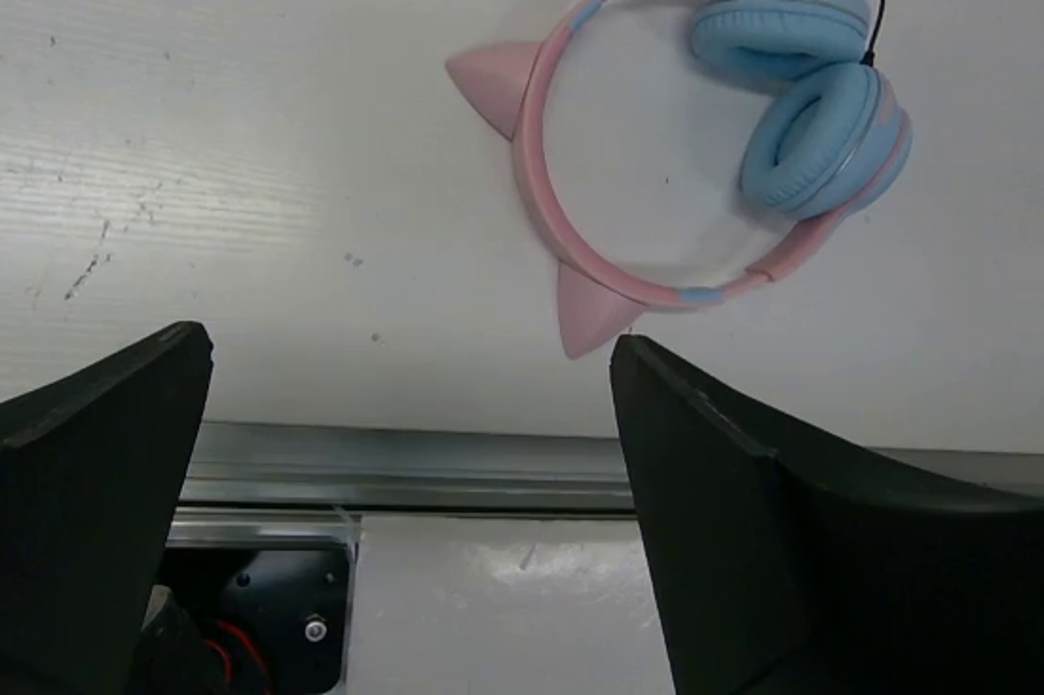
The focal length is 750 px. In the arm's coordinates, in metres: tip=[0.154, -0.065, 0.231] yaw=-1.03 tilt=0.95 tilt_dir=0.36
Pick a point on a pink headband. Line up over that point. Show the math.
Pink headband: at (502, 78)
Going straight down, the gripper lands at: (314, 316)
Error right in the picture ≈ 0.094 m
Error up in the picture ≈ 0.124 m
Picture right, in the arm's axes = (cos(yaw), sin(yaw)) = (cos(-1.03), sin(-1.03)) = (0.515, -0.857)
Picture up, in the arm's axes = (-sin(yaw), cos(yaw)) = (0.857, 0.515)
Move = error right × picture right + error up × picture up = 0.094 × (0.515, -0.857) + 0.124 × (0.857, 0.515) = (0.155, -0.017) m
Target = tip + move = (0.154, -0.065) + (0.155, -0.017) = (0.309, -0.082) m
Distance to move = √(0.155² + (-0.017)²) = 0.156 m
Lined up before the move (within 0.02 m)? 0.156 ≥ 0.02, so no
